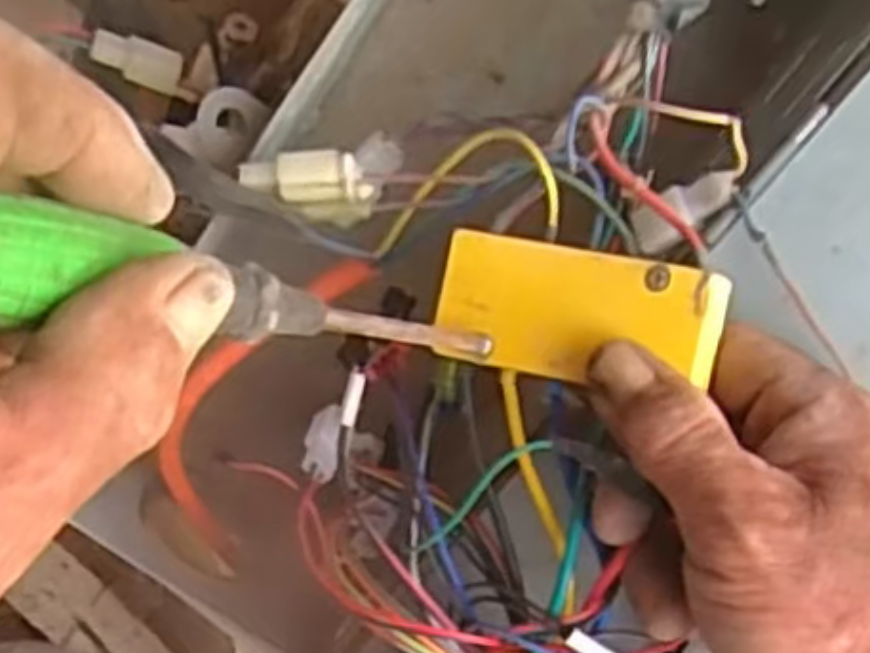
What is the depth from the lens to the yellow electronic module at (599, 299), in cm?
33.6
